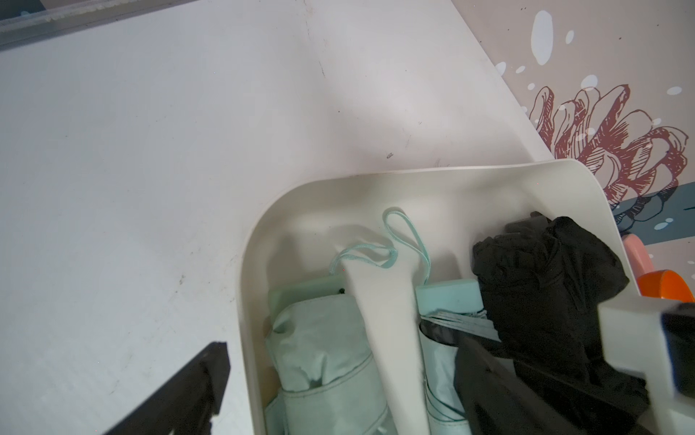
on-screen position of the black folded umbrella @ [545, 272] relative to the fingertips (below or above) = above
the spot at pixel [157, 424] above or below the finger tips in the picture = below
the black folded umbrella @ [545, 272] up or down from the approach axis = down
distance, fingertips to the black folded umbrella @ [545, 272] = 21.8 centimeters
